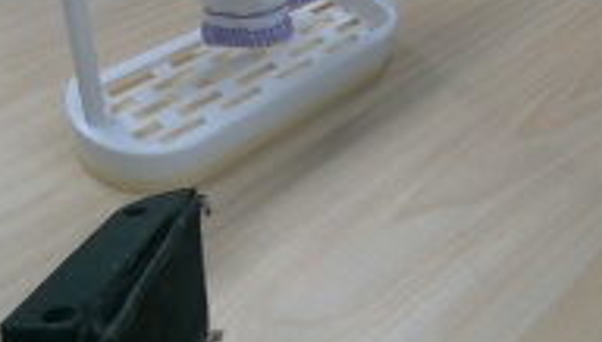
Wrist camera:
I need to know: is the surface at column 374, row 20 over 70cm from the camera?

no

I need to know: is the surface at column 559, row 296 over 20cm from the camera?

yes

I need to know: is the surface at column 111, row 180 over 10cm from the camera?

yes

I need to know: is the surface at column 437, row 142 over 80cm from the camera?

no

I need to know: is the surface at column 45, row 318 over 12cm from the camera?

no

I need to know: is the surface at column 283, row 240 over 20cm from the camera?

yes

